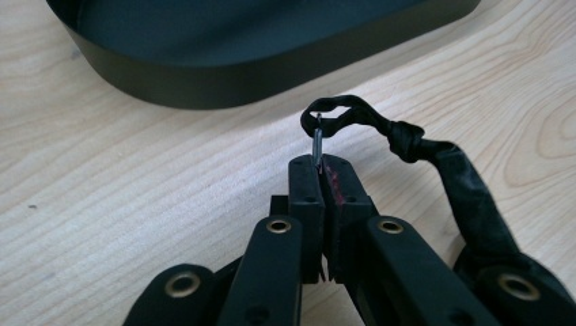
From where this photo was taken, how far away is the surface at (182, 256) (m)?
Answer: 0.116
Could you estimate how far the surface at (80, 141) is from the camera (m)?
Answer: 0.134
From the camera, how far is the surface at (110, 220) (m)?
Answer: 0.120
